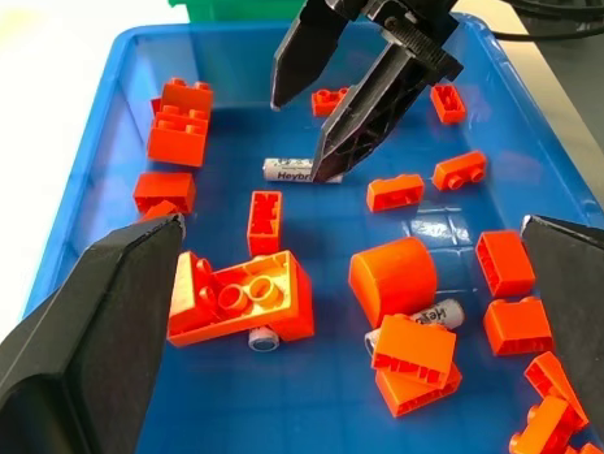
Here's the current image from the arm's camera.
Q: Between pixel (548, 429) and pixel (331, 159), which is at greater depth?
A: Pixel (331, 159)
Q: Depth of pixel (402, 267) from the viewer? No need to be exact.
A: 23 cm
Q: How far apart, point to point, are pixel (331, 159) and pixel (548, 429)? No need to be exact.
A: 15 cm
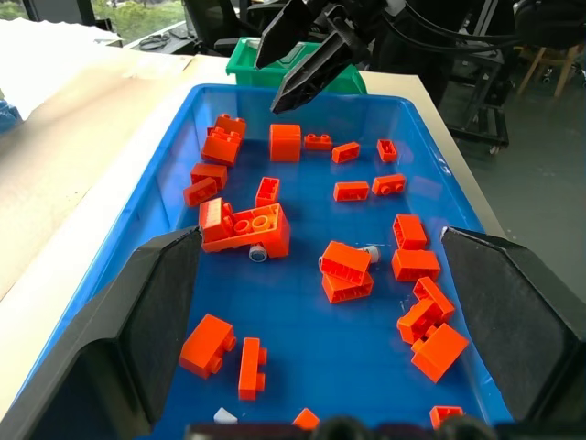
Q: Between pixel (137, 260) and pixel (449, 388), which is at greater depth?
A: Pixel (449, 388)
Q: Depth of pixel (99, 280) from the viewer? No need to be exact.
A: 18 cm
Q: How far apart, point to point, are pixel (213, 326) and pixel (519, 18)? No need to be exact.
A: 30 cm
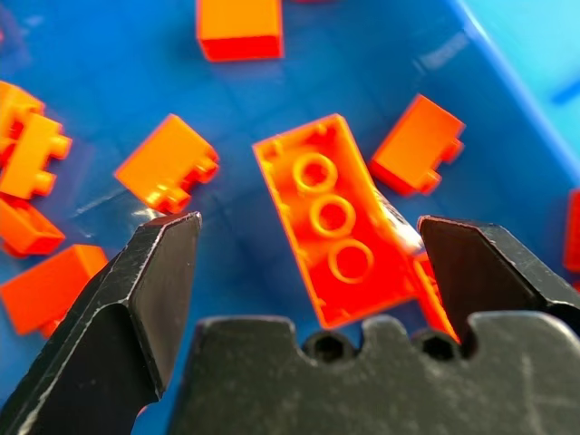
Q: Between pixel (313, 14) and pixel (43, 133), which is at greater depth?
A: Pixel (313, 14)
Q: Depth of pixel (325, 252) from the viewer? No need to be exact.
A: 11 cm
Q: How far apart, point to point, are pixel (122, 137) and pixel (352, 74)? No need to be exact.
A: 10 cm
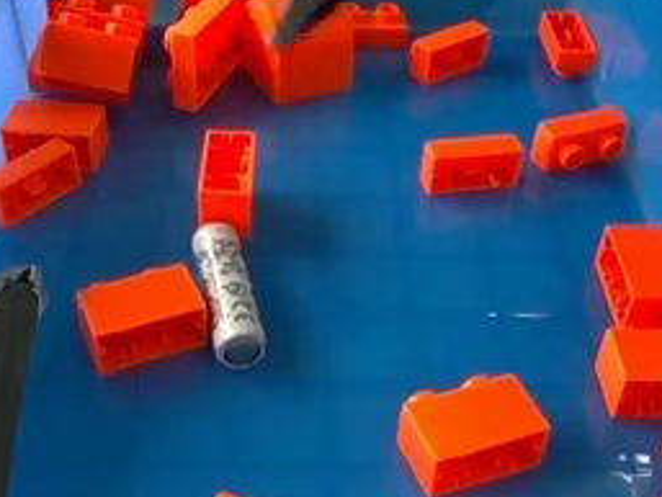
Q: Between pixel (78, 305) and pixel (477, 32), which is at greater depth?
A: Pixel (477, 32)
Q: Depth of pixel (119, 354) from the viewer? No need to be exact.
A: 26 cm
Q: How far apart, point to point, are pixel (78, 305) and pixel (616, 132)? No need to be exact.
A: 18 cm
